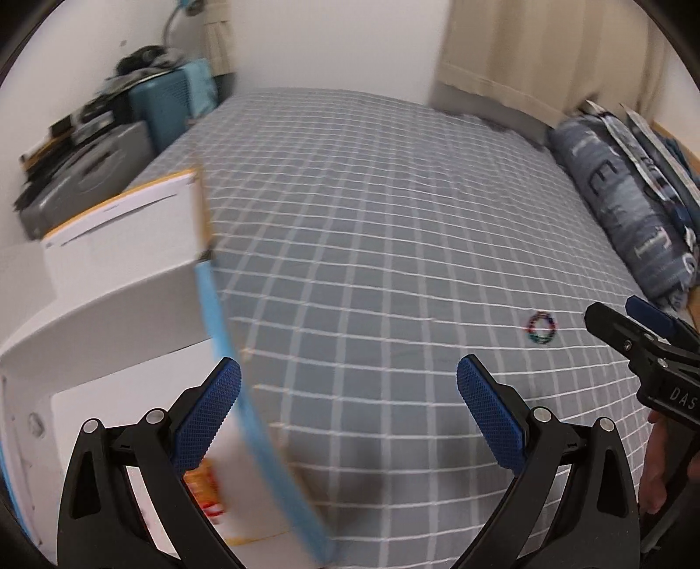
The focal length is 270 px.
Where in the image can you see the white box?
(127, 280)

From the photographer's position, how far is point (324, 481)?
20.1 cm

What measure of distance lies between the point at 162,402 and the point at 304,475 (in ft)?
0.542

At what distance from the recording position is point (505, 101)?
27.13 inches

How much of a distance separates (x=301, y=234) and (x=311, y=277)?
0.305 feet

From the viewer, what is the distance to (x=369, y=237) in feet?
1.371

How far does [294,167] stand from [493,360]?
53.9 cm

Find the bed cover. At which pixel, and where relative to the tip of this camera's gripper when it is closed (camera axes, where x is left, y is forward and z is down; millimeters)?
(393,218), offset (-81, 331, -157)

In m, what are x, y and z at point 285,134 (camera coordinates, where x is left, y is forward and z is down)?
(0.180, 0.670, -0.439)

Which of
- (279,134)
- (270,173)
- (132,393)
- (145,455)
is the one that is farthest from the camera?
(279,134)

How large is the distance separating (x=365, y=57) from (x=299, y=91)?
0.294 metres

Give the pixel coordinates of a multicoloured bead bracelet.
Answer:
[541, 328]

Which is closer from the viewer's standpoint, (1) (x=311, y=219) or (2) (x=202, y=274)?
(2) (x=202, y=274)

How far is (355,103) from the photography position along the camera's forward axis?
81.0 cm

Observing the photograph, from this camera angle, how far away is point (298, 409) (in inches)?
9.57

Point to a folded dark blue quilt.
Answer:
(625, 210)

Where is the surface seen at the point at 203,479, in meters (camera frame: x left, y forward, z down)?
(0.134, 0.176, 0.177)

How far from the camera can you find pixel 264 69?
800mm

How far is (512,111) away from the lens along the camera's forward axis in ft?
2.661

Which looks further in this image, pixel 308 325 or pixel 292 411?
pixel 308 325

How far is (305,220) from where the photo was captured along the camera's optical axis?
432 mm
